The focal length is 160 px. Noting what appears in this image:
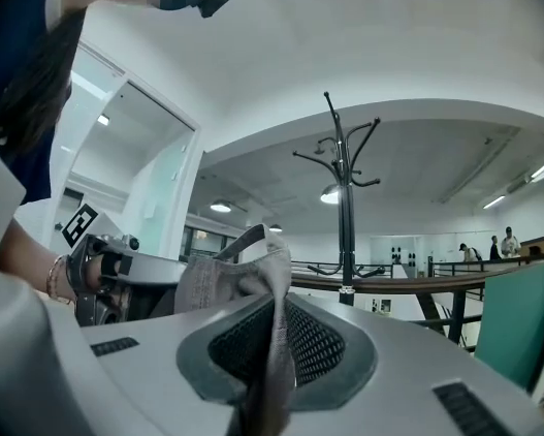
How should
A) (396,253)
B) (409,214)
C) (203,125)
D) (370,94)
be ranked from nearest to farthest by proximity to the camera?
(370,94) < (203,125) < (409,214) < (396,253)

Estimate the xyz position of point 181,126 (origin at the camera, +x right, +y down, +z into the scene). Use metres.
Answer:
(-1.018, -1.013, 1.460)

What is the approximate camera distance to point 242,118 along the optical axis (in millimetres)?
1574

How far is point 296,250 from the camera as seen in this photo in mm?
5903

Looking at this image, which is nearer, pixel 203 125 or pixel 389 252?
pixel 203 125

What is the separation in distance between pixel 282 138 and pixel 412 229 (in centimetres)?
640.9

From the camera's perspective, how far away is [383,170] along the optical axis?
11.327ft

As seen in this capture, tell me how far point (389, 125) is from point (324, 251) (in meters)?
4.496

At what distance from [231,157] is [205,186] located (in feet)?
9.918

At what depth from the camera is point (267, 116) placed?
1355mm

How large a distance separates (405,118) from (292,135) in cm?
96.9

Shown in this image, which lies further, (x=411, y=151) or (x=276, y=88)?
(x=411, y=151)

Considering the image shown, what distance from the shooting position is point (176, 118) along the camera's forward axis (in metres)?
1.357

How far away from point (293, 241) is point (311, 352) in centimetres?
597.9

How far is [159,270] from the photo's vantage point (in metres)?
0.126

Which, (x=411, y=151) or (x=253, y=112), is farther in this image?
(x=411, y=151)

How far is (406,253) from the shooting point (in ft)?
17.184

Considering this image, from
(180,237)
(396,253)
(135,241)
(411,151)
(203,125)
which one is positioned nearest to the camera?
(135,241)

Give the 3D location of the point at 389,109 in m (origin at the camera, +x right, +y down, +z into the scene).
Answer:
(0.869, -0.817, 0.843)

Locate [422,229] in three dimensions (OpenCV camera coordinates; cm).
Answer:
(592.4, 47.6, 463.7)

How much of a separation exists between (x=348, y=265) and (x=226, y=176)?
4165 millimetres

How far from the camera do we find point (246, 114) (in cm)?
157.5

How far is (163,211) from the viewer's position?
4.425ft
